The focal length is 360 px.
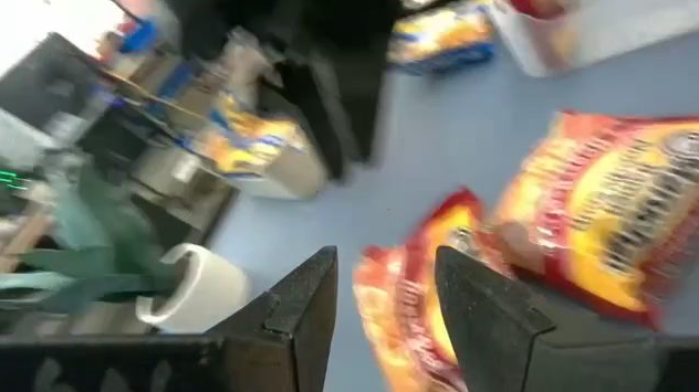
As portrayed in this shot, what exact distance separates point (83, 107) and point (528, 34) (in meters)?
3.432

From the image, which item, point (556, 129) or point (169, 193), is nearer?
point (556, 129)

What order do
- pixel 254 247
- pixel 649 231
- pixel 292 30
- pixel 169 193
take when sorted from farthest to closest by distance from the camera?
1. pixel 169 193
2. pixel 254 247
3. pixel 649 231
4. pixel 292 30

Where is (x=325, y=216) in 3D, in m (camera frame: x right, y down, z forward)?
(-0.028, 0.025, 0.418)

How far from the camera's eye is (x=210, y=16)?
0.598 ft

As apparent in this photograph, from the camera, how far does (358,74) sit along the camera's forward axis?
0.168m

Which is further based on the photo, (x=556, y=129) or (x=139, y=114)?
(x=139, y=114)

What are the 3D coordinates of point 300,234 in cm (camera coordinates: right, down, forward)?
(-5.9, 4.7, 43.2)

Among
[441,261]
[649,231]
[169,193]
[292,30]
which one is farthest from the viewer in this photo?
[169,193]

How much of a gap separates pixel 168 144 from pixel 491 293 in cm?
416.8

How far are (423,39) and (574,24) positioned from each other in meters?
0.185

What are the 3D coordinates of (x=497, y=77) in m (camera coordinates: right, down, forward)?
(0.154, -0.124, 0.371)

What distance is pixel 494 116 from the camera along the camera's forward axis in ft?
1.122

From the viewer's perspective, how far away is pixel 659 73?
0.263m

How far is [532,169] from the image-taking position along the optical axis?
237 millimetres

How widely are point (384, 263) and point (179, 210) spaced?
3227 mm

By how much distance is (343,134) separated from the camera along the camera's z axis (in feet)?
0.556

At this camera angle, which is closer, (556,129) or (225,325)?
(225,325)

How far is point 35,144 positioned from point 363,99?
11.375ft

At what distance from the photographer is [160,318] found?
1.213ft

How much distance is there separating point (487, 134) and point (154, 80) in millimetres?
4582

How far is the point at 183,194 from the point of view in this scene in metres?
3.217

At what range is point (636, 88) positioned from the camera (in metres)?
0.267
